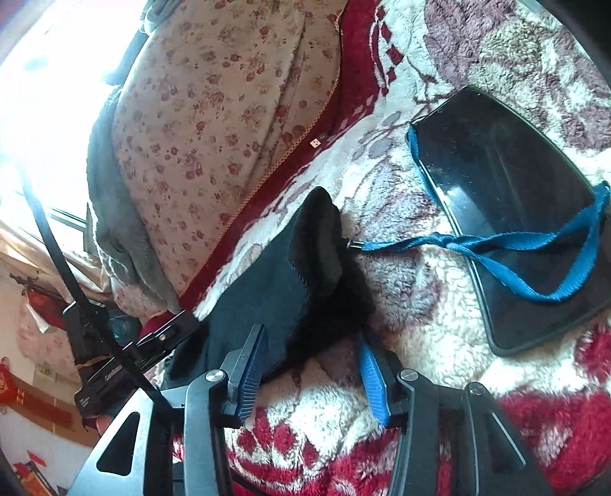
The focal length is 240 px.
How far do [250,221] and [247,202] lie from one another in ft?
0.214

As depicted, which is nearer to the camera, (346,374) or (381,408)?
(381,408)

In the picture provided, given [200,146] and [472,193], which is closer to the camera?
[472,193]

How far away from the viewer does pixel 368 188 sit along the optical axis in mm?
164

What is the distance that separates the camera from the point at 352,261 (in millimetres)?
144

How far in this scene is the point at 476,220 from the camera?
8.8 centimetres

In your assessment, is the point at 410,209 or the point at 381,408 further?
the point at 410,209

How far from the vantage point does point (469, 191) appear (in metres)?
0.094

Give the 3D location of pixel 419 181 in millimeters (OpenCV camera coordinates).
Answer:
(71, -56, 128)

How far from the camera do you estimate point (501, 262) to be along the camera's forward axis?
0.072 metres

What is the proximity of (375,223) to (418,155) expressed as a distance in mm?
57

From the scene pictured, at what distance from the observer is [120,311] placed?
3.499 feet

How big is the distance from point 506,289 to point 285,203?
10.77 inches

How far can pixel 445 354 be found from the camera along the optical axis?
85 millimetres

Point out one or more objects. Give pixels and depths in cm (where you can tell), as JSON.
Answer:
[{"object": "blue strap", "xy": [508, 267], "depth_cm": 6.8}, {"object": "phone", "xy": [508, 214]}]

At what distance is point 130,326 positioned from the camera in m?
1.064

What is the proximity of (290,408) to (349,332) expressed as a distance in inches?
2.82

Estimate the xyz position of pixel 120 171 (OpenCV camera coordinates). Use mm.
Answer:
(-553, -292, 487)
